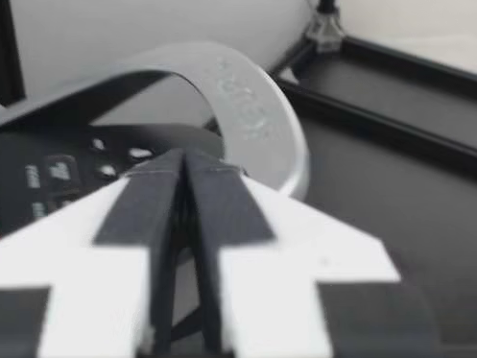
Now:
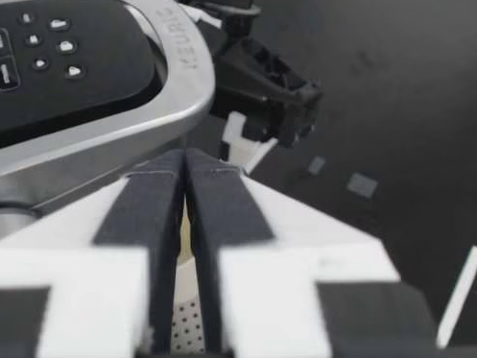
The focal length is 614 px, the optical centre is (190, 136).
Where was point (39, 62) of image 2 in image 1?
hidden
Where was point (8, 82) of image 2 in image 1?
hidden
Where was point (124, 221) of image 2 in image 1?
on the gripper
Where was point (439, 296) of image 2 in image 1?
out of view
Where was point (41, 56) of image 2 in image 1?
hidden
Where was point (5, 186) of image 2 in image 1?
out of view
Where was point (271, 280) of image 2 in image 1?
on the gripper
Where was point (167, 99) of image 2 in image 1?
hidden
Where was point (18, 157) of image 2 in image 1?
hidden
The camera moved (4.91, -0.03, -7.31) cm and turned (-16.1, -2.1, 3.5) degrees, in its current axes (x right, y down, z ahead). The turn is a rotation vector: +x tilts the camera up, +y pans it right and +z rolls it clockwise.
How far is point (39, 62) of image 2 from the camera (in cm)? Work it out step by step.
Same point in image 1: hidden, so can't triangulate
Depth by eye ≈ 26.4 cm
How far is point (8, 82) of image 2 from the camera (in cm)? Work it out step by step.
Same point in image 1: hidden, so can't triangulate
Depth by eye ≈ 25.5 cm
